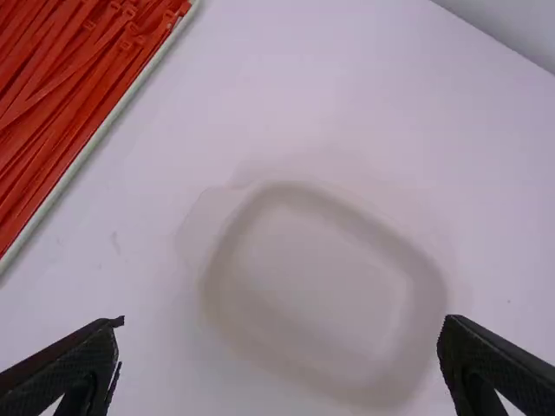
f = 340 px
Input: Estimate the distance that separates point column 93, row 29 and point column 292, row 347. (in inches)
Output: 12.2 inches.
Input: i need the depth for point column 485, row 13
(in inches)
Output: 14.7 inches.
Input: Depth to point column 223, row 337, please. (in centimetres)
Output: 26.6 centimetres.
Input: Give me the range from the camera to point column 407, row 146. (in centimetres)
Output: 32.9 centimetres.
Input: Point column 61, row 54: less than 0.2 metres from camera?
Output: Nope.
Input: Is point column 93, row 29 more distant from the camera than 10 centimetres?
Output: Yep.
